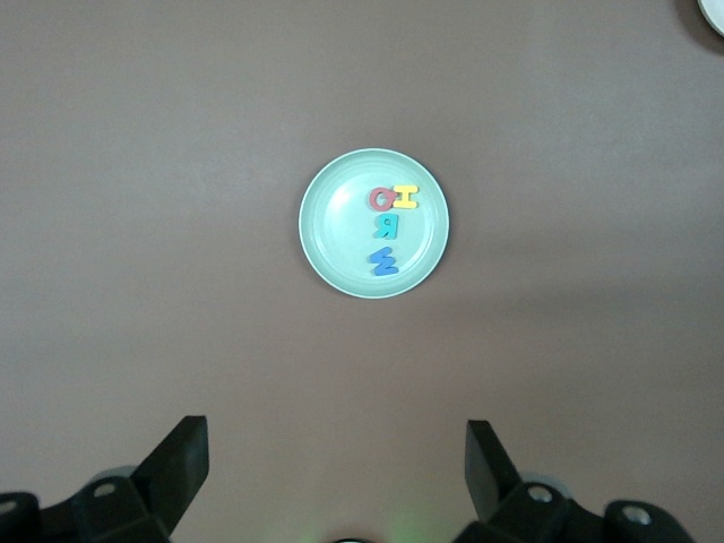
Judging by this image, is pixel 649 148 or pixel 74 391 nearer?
pixel 649 148

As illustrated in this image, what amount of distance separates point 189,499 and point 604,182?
2.058ft

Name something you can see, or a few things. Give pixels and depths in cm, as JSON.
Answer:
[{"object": "mint plate", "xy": [327, 243], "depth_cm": 60.6}]

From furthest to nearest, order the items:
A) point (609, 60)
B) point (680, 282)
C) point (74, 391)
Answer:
point (74, 391)
point (680, 282)
point (609, 60)

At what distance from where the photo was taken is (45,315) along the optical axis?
2.098 feet

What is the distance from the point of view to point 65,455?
0.679 meters

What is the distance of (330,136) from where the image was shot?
589 millimetres

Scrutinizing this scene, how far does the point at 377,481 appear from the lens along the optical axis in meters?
0.676

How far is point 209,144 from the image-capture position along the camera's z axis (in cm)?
59.3

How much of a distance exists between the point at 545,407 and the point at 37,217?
78.5cm

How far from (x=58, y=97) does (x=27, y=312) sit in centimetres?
31.0

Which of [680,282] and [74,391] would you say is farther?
[74,391]

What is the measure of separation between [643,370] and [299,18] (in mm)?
689

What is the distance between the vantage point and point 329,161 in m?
0.595

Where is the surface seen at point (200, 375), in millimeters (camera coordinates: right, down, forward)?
(-246, 147, 652)

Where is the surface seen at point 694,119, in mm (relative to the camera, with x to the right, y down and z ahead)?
(436, -208, 577)

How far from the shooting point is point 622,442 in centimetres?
66.1

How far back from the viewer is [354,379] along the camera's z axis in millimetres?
649
